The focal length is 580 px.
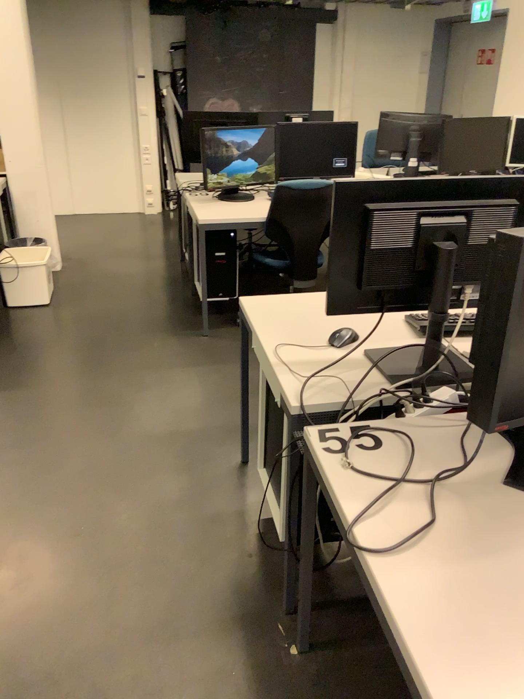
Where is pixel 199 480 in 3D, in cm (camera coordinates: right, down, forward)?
(-25, 55, 232)

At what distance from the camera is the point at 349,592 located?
70.4 inches

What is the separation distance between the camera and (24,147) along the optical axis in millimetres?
4383

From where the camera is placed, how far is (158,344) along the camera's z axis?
137 inches

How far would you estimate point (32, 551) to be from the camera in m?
1.96

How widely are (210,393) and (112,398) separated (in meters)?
0.49

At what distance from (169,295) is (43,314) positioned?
879 mm

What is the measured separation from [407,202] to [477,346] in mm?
557

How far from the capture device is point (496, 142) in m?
4.02

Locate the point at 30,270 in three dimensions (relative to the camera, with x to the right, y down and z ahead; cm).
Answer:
(-156, -48, 393)

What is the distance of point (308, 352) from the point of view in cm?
171

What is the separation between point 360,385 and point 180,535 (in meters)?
0.93

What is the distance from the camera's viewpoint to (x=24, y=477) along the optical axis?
2312 millimetres

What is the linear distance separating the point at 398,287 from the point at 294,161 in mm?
2611

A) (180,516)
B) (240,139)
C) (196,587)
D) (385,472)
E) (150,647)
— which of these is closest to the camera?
(385,472)

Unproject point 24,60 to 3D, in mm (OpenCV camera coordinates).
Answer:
(-1728, -2060, 4246)

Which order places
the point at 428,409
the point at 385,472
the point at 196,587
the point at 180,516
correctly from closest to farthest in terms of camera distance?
the point at 385,472, the point at 428,409, the point at 196,587, the point at 180,516

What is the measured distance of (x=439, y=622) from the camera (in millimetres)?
867

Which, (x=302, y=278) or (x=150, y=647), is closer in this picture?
(x=150, y=647)

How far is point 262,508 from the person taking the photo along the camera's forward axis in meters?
2.16

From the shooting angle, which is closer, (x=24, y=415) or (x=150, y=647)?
(x=150, y=647)

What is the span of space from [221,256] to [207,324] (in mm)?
442

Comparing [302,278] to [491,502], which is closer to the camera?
[491,502]
